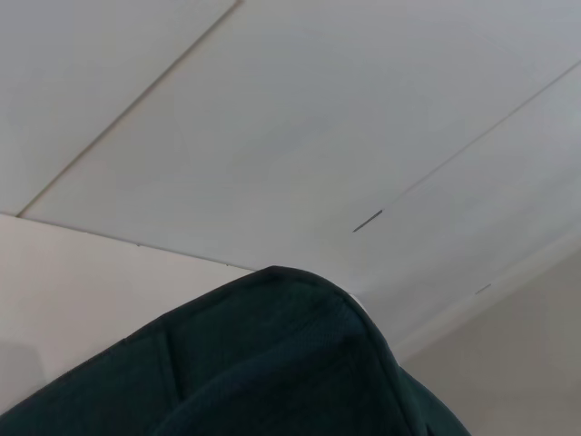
How far is the surface at (94, 56) from where the picture was taken?
30.4 centimeters.
Need depth of the surface at (192, 202) from the camera.
45.9 centimeters.
What's the z-distance of the surface at (495, 53) from the camera?
48.5 centimeters.
camera to the surface at (469, 422) distance pls
158.9 centimeters.
Say the depth of the surface at (124, 332).
39.2 centimeters.
If I'm looking through this camera, how far away is the surface at (50, 153)?
34.5 centimeters.
Camera-to-surface at (165, 181) range?
42.0 centimeters.
Estimate, in the real 3D scene, the distance from the surface at (165, 181) to the surface at (469, 422).
145.4 centimeters.
